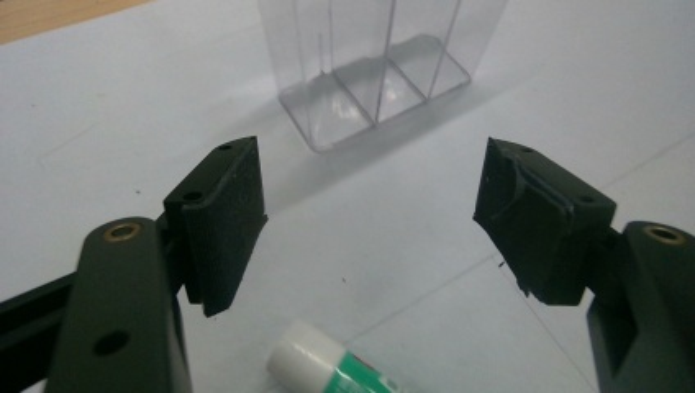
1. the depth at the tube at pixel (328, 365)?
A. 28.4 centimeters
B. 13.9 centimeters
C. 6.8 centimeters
B.
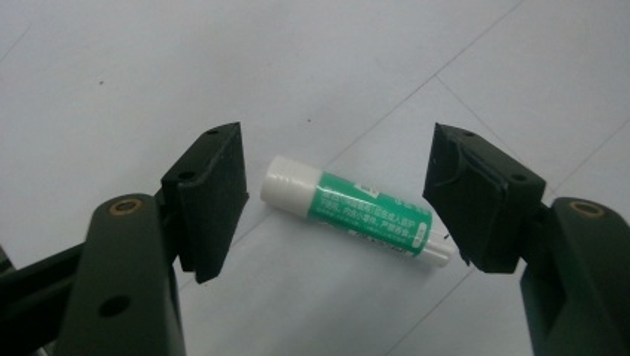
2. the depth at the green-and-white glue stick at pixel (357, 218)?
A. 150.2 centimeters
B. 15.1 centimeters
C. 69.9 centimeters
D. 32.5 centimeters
B.
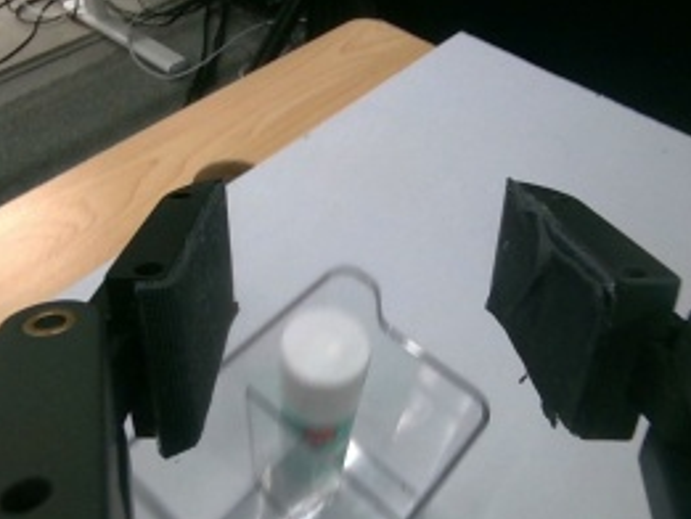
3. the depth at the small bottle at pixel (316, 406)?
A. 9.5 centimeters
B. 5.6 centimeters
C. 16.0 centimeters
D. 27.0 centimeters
C.
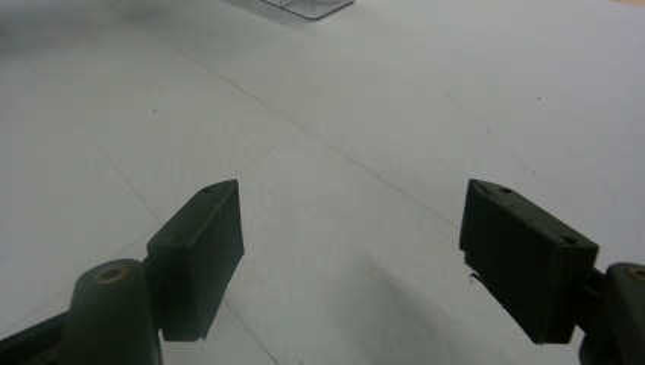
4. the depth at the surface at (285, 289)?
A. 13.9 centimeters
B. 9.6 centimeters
A.
